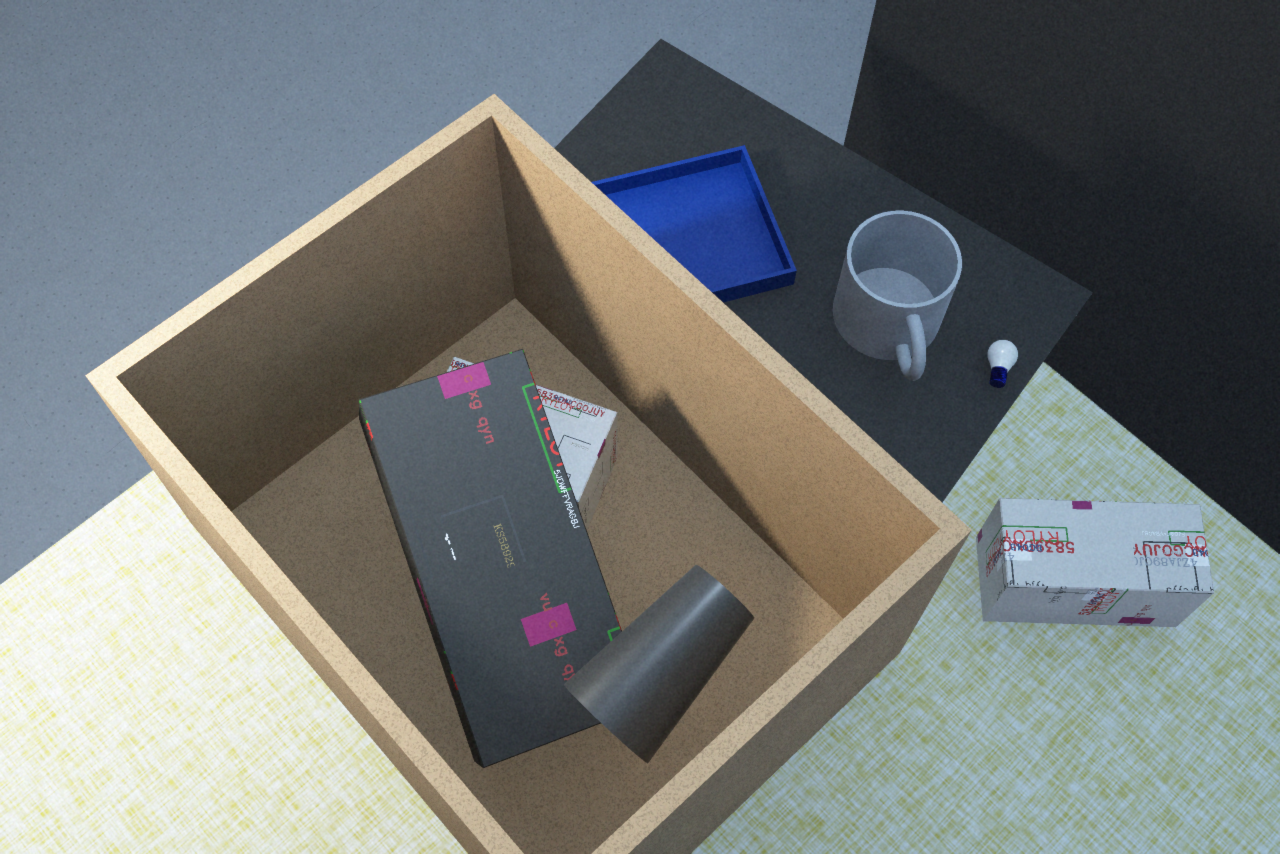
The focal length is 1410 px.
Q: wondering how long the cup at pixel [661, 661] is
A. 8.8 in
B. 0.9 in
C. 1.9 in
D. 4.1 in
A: D
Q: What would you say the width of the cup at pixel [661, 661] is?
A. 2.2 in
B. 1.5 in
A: A
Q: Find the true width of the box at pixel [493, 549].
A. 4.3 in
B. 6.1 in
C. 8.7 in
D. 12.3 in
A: A
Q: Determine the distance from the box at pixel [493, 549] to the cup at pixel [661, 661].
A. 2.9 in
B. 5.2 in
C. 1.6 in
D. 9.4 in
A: B
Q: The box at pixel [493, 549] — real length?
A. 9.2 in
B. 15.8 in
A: A
